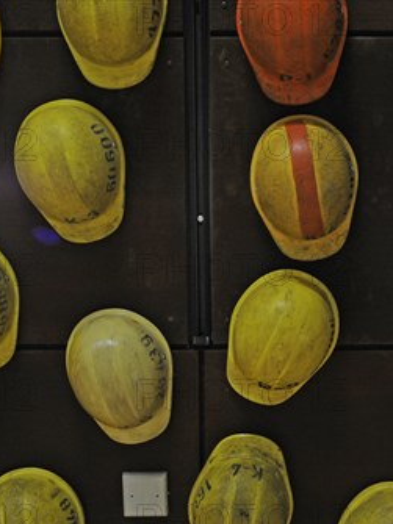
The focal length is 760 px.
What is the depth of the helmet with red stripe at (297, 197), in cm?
157.6
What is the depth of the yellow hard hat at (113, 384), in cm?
164.1
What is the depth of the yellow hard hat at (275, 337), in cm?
161.4
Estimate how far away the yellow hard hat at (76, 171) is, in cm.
160.3
